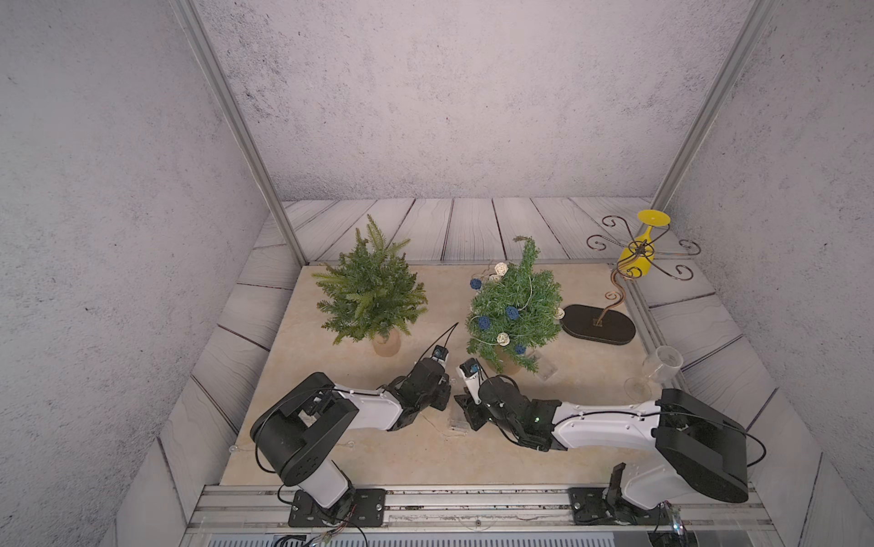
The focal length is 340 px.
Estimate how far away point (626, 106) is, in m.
0.881
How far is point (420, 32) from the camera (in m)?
0.761
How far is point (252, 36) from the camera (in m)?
0.761
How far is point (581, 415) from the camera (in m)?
0.565
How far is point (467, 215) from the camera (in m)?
1.136
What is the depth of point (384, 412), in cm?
61.4
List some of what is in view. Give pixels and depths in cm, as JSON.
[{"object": "left fern tree wooden base", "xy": [386, 341], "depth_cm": 97.4}, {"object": "clear plastic wine glass", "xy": [667, 360], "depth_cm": 78.1}, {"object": "yellow plastic goblet", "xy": [636, 259], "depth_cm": 84.0}, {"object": "black scroll wire stand", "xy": [641, 254], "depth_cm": 82.3}]
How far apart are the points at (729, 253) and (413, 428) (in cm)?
88.4
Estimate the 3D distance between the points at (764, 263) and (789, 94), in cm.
33.4
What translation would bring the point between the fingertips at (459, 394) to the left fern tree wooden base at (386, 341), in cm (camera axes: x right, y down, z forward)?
-20.0, -10.8, 13.8
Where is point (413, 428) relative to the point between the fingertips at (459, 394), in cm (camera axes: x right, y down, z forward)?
-11.5, 9.4, 3.2
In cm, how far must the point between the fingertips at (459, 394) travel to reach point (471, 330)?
16.1
